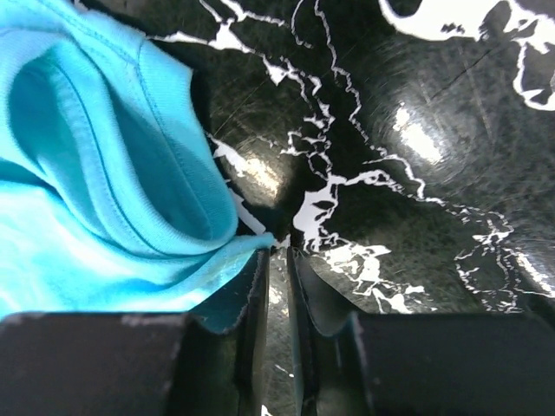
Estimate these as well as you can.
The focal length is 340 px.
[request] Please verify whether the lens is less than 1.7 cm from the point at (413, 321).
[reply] No
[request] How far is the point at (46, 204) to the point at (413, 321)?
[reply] Approximately 14.1 cm
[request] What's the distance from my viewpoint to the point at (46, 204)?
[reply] Approximately 12.9 cm
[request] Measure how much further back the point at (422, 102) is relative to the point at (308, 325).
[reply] Approximately 3.8 cm
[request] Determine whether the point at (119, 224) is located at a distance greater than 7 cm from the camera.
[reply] Yes
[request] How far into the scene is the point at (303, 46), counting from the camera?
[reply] Approximately 11.1 cm
